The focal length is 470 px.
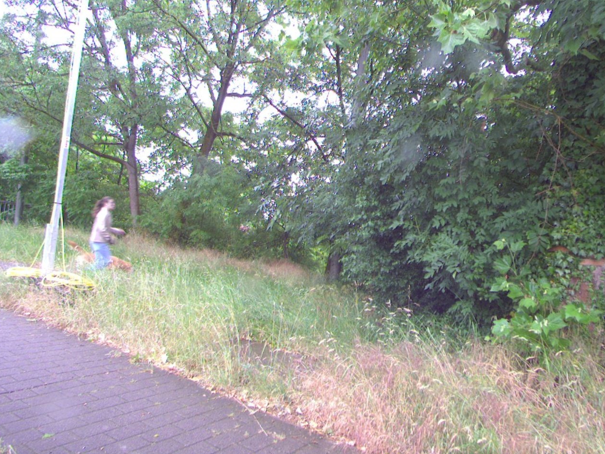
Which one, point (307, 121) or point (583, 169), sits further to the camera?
point (307, 121)

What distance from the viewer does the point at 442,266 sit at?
4266 mm

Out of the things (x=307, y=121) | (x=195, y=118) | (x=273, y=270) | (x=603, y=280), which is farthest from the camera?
(x=195, y=118)

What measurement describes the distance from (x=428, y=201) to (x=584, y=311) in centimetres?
174

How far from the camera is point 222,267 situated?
14.0 m

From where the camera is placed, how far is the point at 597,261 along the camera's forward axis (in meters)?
3.83

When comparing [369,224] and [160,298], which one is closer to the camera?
[369,224]

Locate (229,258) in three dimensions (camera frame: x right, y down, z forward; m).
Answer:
(-2.12, 0.93, 14.39)

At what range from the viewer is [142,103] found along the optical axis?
13503mm

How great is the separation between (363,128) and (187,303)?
371cm

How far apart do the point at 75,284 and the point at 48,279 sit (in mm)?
278

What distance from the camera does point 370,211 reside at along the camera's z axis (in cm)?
542

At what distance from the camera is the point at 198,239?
15424 millimetres

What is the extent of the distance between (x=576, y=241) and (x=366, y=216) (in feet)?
7.40

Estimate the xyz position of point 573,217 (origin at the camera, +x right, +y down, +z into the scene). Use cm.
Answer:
(240, -8, 396)

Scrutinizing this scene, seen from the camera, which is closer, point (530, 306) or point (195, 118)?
point (530, 306)

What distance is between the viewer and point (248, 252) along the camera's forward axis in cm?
1764

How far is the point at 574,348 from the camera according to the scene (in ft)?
11.4

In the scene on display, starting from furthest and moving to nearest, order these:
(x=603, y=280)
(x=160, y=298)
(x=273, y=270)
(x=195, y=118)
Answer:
(x=195, y=118), (x=273, y=270), (x=160, y=298), (x=603, y=280)

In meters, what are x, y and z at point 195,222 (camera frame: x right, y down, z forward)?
(-3.79, -0.15, 17.56)

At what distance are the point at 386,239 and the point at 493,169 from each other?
1770 mm

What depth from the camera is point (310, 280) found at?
45.2ft

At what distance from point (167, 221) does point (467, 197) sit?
1198cm
